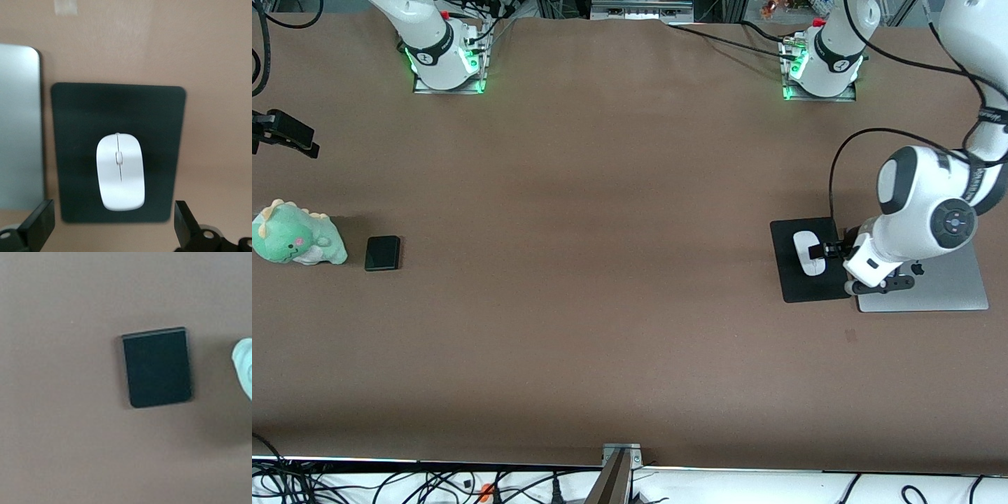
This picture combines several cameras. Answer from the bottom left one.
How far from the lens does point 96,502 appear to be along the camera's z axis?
0.60m

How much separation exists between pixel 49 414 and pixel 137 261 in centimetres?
19.8

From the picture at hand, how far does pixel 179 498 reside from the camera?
60.8 cm

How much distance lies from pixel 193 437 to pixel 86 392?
0.14 m

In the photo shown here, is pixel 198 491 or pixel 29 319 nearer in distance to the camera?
pixel 29 319

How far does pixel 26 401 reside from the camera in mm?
579

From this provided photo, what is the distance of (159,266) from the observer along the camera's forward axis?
571 millimetres

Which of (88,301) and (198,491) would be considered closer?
(88,301)

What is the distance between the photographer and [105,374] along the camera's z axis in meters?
0.58

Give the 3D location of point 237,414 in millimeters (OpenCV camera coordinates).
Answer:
(129, 44, 599)

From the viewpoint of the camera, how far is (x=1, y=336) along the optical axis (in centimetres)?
56.8

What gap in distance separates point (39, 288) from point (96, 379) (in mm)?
120

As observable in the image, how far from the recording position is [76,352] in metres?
0.58

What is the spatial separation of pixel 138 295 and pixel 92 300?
0.171 ft

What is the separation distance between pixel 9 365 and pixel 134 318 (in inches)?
6.00

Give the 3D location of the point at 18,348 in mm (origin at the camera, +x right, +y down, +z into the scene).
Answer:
(-123, -34, 571)

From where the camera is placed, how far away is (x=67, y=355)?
1.890ft

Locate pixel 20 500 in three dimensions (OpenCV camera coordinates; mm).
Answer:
(-130, 150, 595)

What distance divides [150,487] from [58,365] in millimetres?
185

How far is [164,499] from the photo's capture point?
1.991 feet
